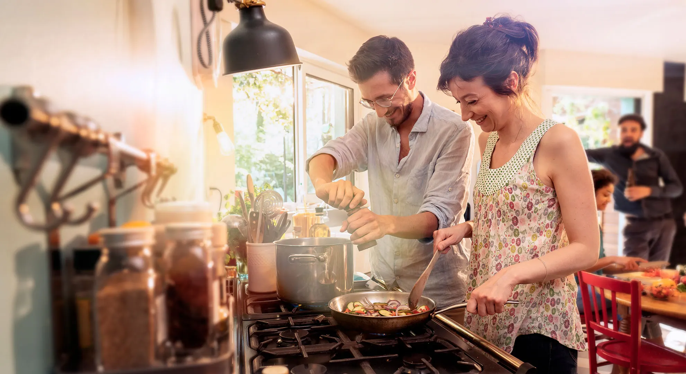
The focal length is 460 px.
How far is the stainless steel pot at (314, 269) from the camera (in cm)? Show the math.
Edge pixels: (276, 273), (353, 273)
Physical span ≈ 18.2 cm
Span in pixels = 353 - 276 = 77 px
Distance from the camera = focal length * physical span / span in pixels = 460 * 18.2 / 77 = 108.7 cm
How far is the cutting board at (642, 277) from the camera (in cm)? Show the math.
Edge pixels: (612, 275), (679, 272)
Physical span ≈ 41.4 cm
Span in pixels = sqrt((679 - 612)^2 + (275 - 272)^2) = 67 px
Distance from the camera = focal length * physical span / span in pixels = 460 * 41.4 / 67 = 284.2 cm
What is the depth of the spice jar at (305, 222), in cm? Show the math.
Edge pixels: (304, 206), (304, 237)
Physical span ≈ 11.9 cm
Span in pixels = 237 - 206 = 31 px
Distance from the camera = focal length * physical span / span in pixels = 460 * 11.9 / 31 = 176.6 cm
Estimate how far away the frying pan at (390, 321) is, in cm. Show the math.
Edge pixels: (330, 312), (439, 312)
Physical span ≈ 21.6 cm
Span in pixels = 439 - 330 = 109 px
Distance from the camera = focal length * physical span / span in pixels = 460 * 21.6 / 109 = 91.2 cm
